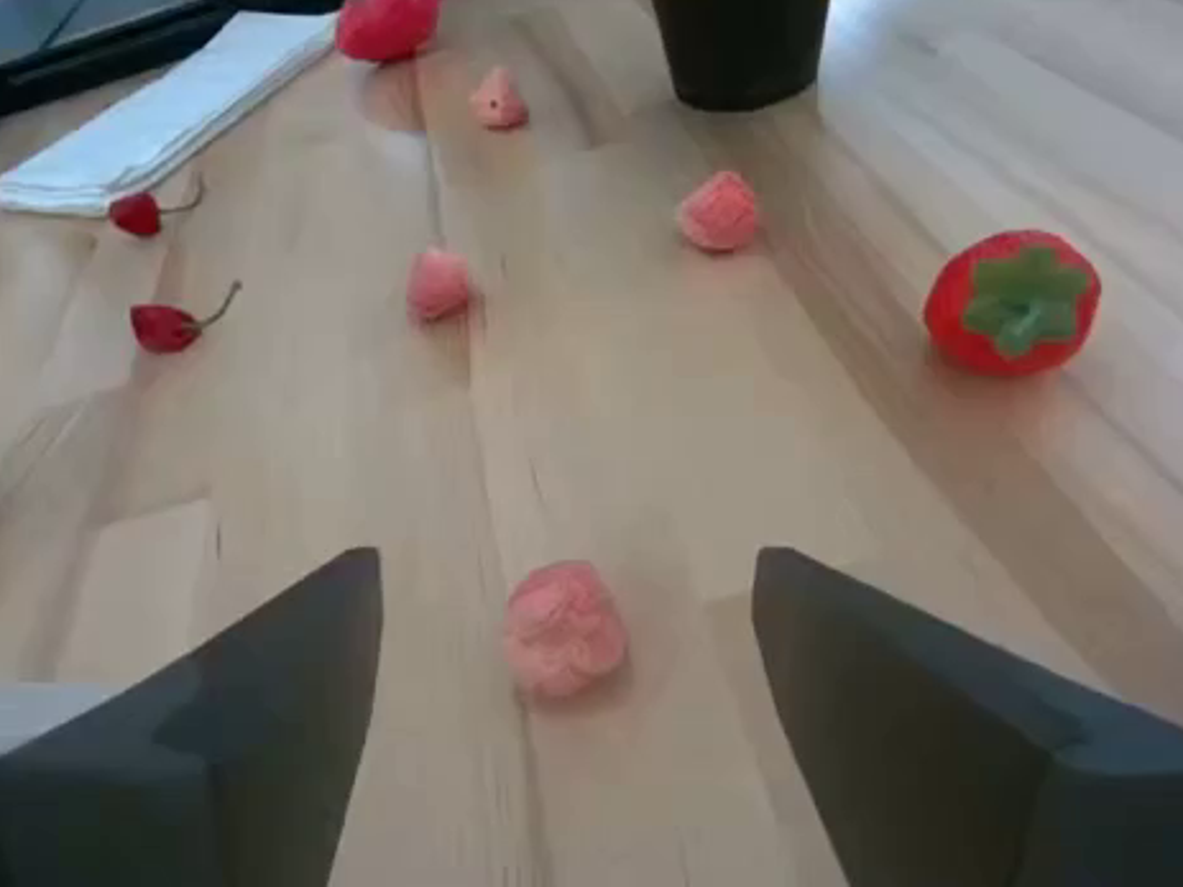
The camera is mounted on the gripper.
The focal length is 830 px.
After rotating the image 180 degrees, would the red toy strawberry at 1010,308 be shown lower than the small pink round fruit at 563,630?
yes

If the small pink round fruit at 563,630 tows the red toy strawberry at 1010,308 behind it, which way is the pair heading in the image, left or right?
left

Looking at this photo's reflection in a mirror, which side of the picture is the red toy strawberry at 1010,308 on, right or left?
left

